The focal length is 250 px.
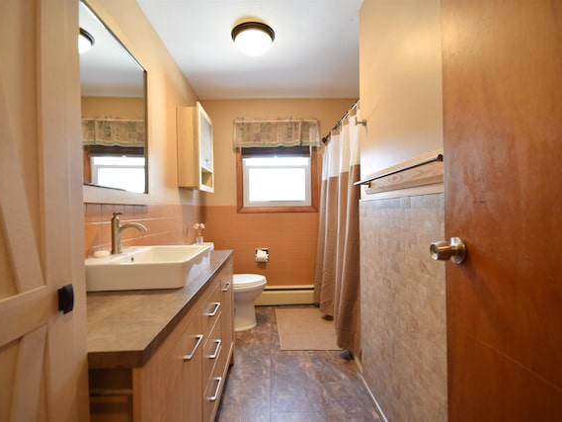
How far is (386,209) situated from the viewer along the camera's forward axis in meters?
1.22

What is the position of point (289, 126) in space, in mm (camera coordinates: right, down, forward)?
(101, -971, 2861)

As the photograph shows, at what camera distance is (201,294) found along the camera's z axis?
3.40 feet

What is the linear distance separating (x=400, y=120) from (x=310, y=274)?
85.7 inches

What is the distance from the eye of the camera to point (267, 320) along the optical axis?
8.25 feet

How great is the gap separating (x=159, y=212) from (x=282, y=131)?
5.50 feet

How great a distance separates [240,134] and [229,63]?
0.78m

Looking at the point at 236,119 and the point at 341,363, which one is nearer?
the point at 341,363

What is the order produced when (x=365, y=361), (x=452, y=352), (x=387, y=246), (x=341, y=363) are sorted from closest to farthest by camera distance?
(x=452, y=352)
(x=387, y=246)
(x=365, y=361)
(x=341, y=363)

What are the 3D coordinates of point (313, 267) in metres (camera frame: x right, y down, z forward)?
(0.38, 0.66, 2.95)

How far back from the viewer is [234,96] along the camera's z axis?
2.82 m

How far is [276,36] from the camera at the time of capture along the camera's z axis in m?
1.87

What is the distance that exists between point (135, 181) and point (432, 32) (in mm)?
1554

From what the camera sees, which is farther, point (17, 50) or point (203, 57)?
point (203, 57)

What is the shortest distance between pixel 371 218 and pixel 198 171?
1.45 m

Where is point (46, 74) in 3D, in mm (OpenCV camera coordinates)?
(-421, -245, 444)

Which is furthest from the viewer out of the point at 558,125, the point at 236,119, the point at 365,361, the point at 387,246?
the point at 236,119

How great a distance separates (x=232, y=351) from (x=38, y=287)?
5.34ft

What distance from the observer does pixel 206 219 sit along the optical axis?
2881mm

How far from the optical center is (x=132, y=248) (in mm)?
1387

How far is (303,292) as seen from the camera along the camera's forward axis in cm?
290

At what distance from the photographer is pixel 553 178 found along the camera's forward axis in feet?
1.31

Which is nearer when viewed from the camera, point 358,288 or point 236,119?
point 358,288
